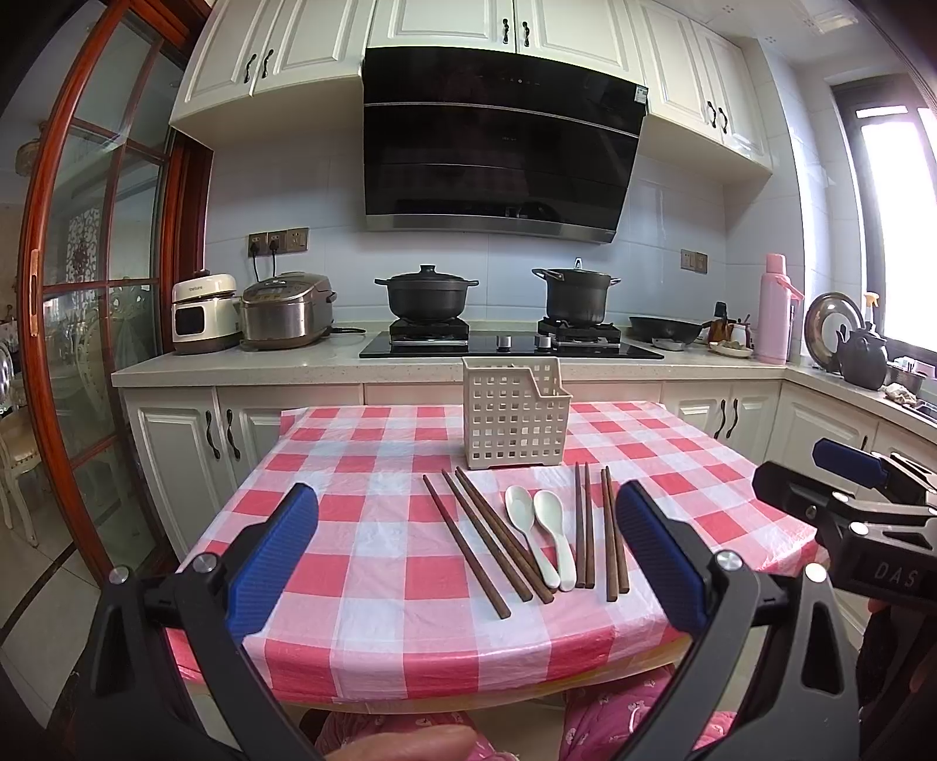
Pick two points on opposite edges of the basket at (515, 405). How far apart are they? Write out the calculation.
Actual size ~ 14.7 cm
Edge pixels: (463, 413), (568, 412)
Apparent size = sqrt((568 - 463)**2 + (413 - 412)**2) = 105 px
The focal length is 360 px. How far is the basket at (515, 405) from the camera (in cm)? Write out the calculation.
Distance from the camera = focal length * actual size / apparent size = 360 * 14.7 / 105 = 50.4 cm
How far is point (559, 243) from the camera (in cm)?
129.9
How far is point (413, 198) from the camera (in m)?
1.070
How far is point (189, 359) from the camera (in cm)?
82.3
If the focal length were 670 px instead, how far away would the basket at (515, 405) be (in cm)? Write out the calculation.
Distance from the camera = focal length * actual size / apparent size = 670 * 14.7 / 105 = 93.8 cm
